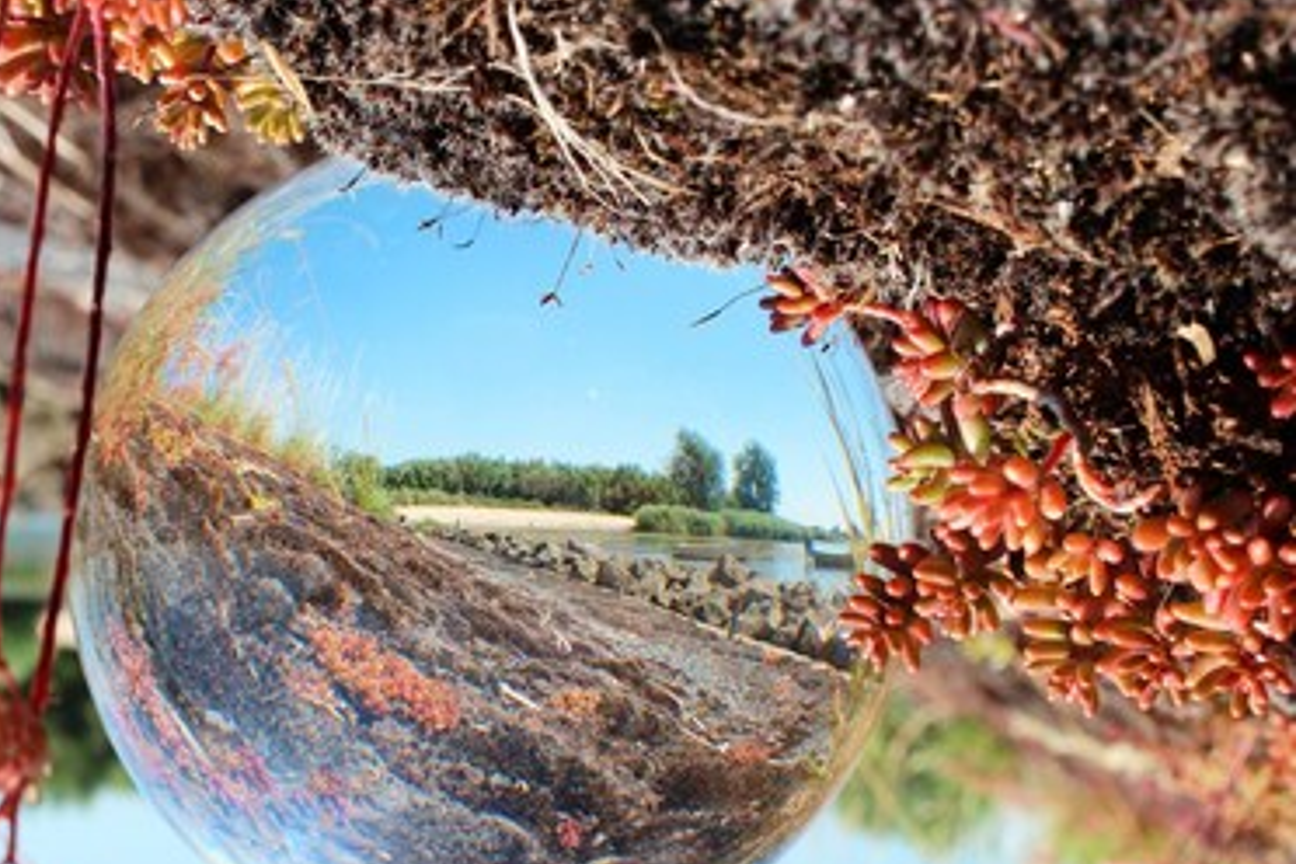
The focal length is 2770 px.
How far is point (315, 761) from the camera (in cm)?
28.0
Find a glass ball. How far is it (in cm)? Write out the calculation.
Pixel: (472, 576)
Opposite edges: (109, 374), (841, 778)
Size in pixels = √((841 - 109)² + (778 - 374)²) = 836 px
Actual size ≈ 8.4 cm
Depth = focal length · actual size / size in pixels = 2770 · 8.4 / 836 = 27.8 cm
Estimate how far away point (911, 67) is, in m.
0.219
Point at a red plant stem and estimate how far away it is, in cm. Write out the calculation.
Pixel: (92, 374)
Opposite edges: (43, 708), (99, 12)
Size in pixels = √((99 - 43)² + (708 - 12)²) = 698 px
Actual size ≈ 5.8 cm
Depth = focal length · actual size / size in pixels = 2770 · 5.8 / 698 = 23.0 cm
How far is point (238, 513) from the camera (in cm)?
27.5
